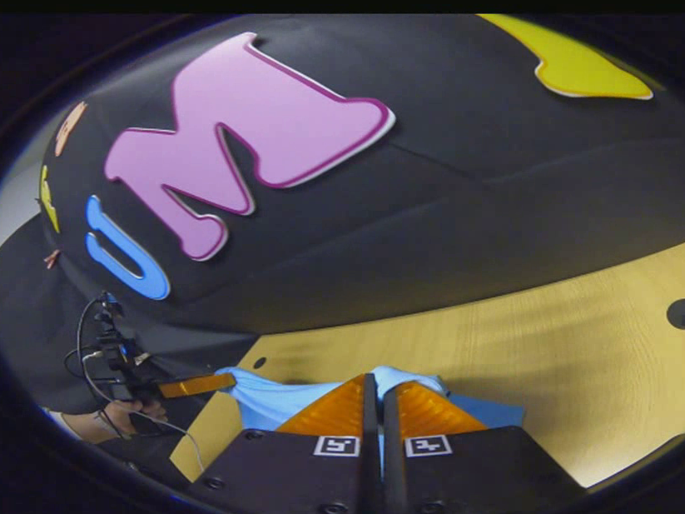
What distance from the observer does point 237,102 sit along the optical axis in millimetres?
228

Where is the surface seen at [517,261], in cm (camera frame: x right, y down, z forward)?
(23.6, 0.5, 30.3)

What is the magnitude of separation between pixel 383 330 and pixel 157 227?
0.477 m

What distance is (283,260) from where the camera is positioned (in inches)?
15.21

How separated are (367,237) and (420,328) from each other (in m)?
0.230

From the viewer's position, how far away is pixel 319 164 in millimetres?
265

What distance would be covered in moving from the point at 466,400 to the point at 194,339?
75.6cm

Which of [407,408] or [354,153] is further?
[354,153]

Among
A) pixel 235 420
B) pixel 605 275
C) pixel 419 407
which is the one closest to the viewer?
pixel 419 407

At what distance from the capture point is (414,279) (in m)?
0.374

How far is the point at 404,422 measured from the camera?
8.2cm

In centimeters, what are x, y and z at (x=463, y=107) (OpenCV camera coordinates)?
(10.5, -15.9, 19.0)

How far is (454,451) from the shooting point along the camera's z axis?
5.4 cm

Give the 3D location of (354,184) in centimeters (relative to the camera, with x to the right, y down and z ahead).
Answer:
(1.1, -8.9, 27.6)

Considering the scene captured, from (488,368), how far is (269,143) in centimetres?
40.5

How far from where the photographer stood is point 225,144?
0.864 ft

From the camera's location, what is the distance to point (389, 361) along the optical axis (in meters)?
0.412

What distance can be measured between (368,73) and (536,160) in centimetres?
19.0

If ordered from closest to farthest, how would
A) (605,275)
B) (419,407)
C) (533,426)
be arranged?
1. (419,407)
2. (533,426)
3. (605,275)

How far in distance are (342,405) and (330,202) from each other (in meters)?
0.247

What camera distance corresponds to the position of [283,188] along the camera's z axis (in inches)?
11.67

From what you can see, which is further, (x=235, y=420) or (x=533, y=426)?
(x=235, y=420)

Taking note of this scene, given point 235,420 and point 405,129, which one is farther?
point 235,420
